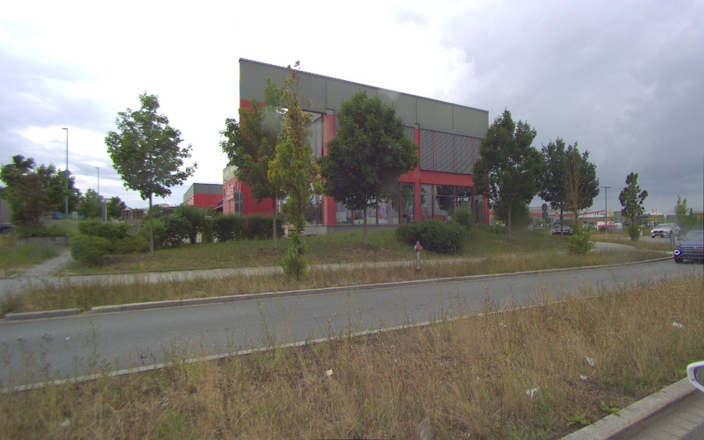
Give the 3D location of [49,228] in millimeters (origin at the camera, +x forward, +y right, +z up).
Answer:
(19107, -16150, -281)

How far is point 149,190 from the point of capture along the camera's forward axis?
49.2ft

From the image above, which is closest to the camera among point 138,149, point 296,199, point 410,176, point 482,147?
point 296,199

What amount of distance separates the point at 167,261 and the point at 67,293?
6.10m

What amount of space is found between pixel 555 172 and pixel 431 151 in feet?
32.9

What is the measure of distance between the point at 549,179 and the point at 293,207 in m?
25.8

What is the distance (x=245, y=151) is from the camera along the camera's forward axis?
14752 millimetres

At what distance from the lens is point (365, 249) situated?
19.0 m

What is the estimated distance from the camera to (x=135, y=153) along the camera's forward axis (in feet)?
45.3

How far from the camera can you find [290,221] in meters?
10.5

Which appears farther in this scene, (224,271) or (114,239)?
(114,239)

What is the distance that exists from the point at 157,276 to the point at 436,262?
9616mm

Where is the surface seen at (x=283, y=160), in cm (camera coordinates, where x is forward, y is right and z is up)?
(985, -194, 162)

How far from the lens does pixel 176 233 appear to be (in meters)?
18.6

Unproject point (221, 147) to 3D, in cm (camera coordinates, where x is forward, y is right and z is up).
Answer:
(1684, -621, 334)

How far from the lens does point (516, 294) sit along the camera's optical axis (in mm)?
8283

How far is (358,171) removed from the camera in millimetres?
18186

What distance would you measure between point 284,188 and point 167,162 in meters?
6.94

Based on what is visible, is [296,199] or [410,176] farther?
[410,176]

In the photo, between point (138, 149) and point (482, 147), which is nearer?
point (138, 149)

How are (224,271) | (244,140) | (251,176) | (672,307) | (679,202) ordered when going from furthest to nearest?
(679,202)
(244,140)
(251,176)
(224,271)
(672,307)

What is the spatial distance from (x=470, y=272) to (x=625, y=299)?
569cm

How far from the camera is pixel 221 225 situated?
21045 millimetres
